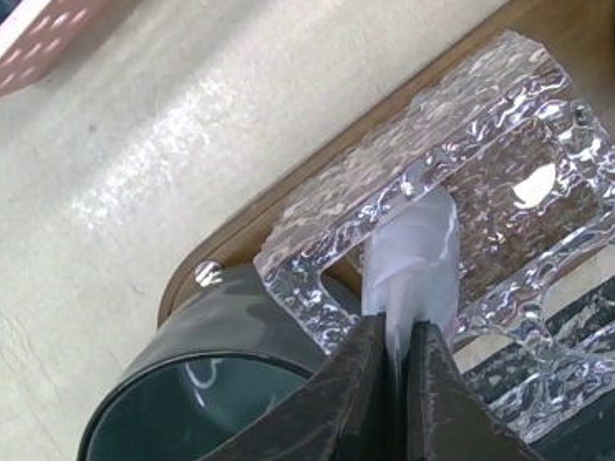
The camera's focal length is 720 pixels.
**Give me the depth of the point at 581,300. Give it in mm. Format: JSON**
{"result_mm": 197}

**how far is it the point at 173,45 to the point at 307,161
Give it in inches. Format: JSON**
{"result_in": 2.8}

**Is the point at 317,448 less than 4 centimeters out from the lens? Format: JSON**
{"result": false}

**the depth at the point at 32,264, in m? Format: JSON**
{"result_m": 0.334}

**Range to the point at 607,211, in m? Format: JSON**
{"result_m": 0.186}

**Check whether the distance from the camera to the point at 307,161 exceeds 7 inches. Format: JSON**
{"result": true}

